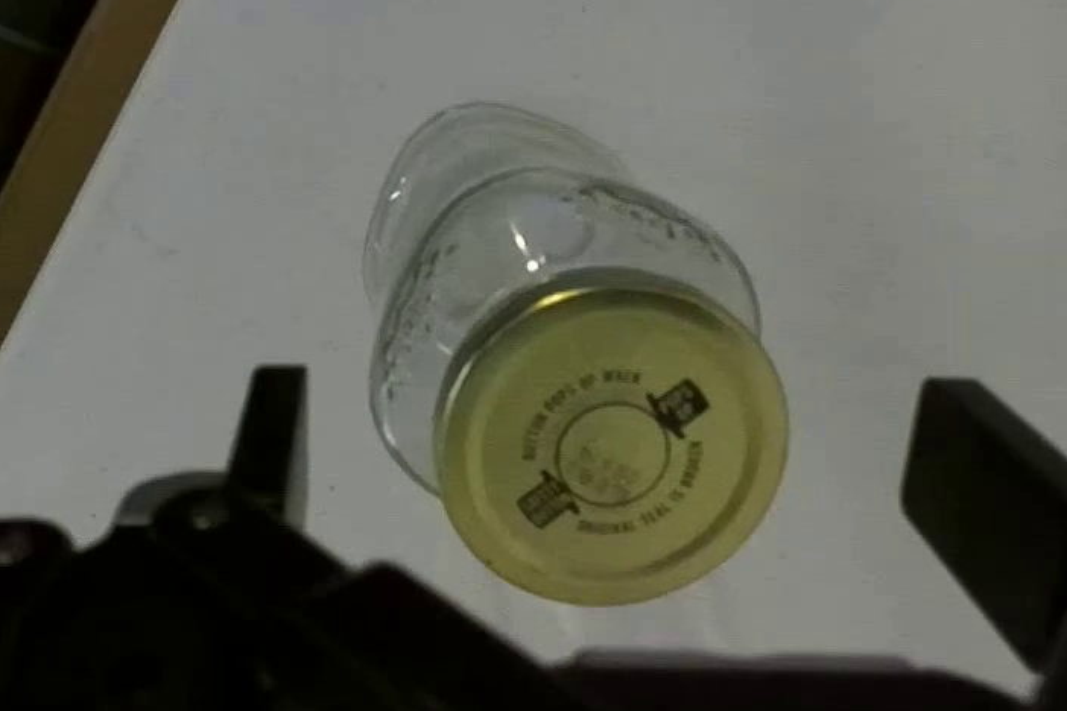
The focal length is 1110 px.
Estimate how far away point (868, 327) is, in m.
0.390
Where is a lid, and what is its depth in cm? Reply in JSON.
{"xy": [611, 406], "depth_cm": 19.8}
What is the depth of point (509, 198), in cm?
23.5
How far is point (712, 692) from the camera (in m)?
0.094
